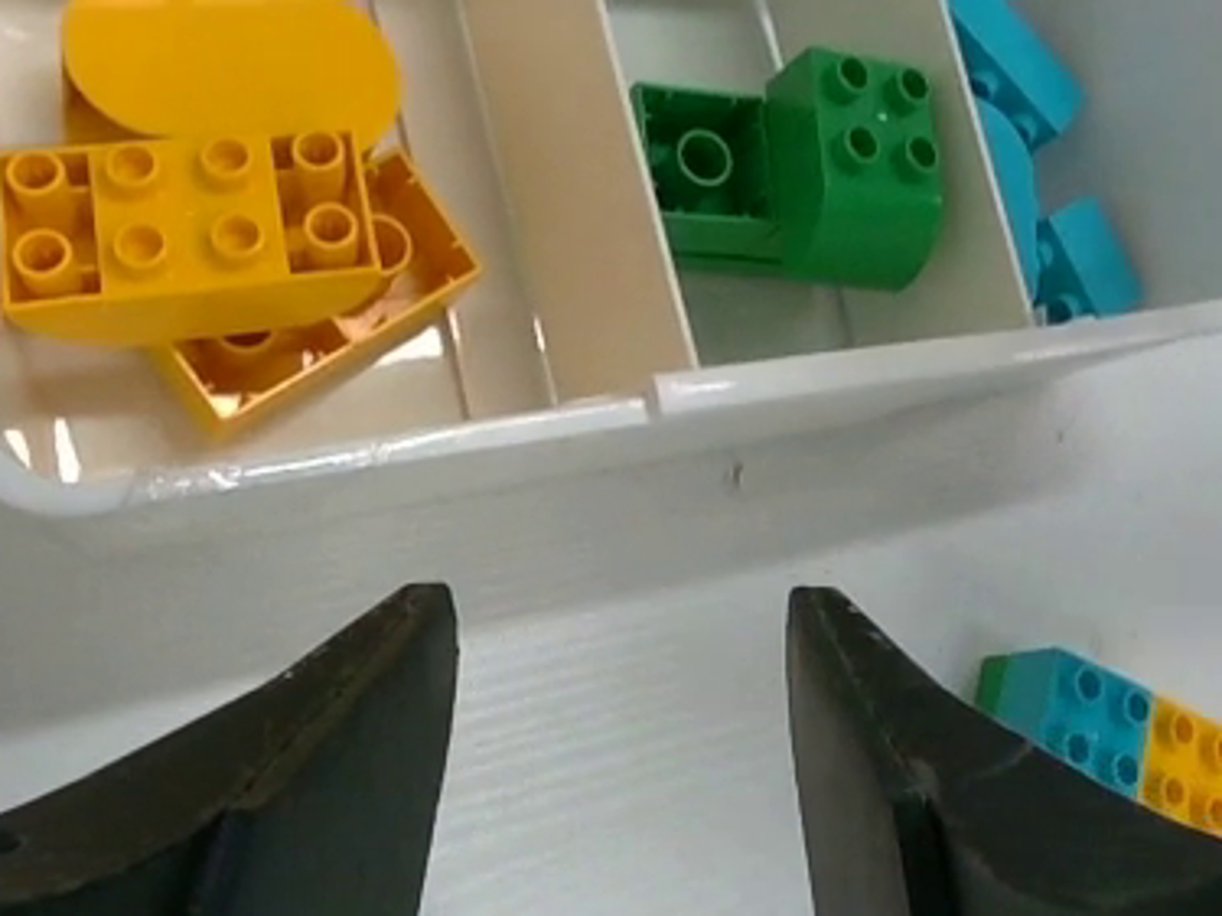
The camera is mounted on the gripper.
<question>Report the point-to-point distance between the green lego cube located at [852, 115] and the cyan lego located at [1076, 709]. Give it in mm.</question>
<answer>150</answer>
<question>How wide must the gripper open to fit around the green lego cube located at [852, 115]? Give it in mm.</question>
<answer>38</answer>
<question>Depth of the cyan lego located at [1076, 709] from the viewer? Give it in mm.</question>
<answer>308</answer>
